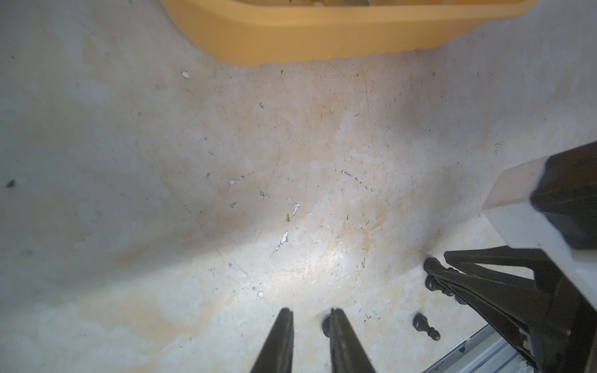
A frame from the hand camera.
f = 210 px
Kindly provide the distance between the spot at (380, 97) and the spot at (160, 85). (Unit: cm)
Estimated: 15.4 centimetres.
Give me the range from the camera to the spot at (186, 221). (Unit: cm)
Depth: 13.0 centimetres.
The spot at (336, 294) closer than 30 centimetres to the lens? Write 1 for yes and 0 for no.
1
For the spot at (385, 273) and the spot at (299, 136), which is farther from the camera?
That would be the spot at (385, 273).
